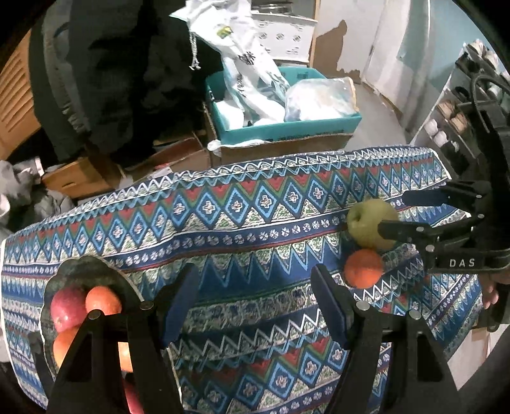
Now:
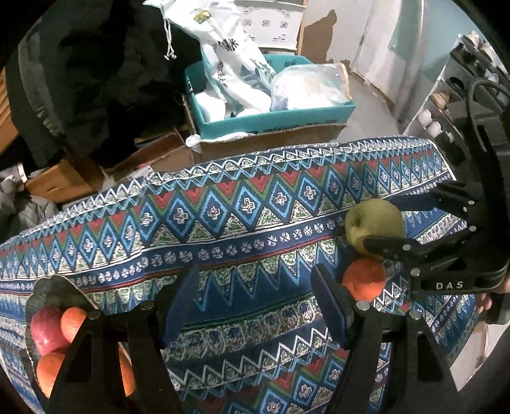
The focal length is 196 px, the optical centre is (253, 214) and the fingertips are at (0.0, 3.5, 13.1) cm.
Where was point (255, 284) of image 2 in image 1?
[270, 267]
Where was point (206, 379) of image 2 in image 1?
[223, 349]
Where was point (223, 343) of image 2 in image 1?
[241, 317]
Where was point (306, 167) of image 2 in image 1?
[315, 171]
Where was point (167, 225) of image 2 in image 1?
[196, 214]
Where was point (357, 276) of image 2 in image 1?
[357, 263]
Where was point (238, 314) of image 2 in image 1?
[255, 292]
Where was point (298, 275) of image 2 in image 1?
[306, 261]
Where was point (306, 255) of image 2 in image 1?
[314, 245]
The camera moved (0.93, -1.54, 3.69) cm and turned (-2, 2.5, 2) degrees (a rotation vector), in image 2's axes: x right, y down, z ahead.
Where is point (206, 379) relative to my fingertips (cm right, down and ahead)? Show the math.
Same point in image 1: (223, 349)
Lens distortion: too large to triangulate
Depth by eye ≈ 11.8 cm
Right of the camera ≈ -4.0 cm
Down from the camera ≈ 13.9 cm
From the fingertips = (right, down, depth) − fingertips = (-4.0, 13.9, 11.8) − (0.0, 3.5, 13.1) = (-4.0, 10.4, -1.3) cm
Would the fingertips close on that exact spot? no
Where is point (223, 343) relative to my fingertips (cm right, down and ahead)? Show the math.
Same point in image 1: (241, 317)
Lens distortion: too large to triangulate
Depth by eye ≈ 14.1 cm
Right of the camera ≈ -2.6 cm
Down from the camera ≈ 11.1 cm
From the fingertips = (right, down, depth) − fingertips = (-2.6, 11.1, 14.1) − (0.0, 3.5, 13.1) = (-2.6, 7.6, 1.0) cm
Would the fingertips close on that exact spot? no
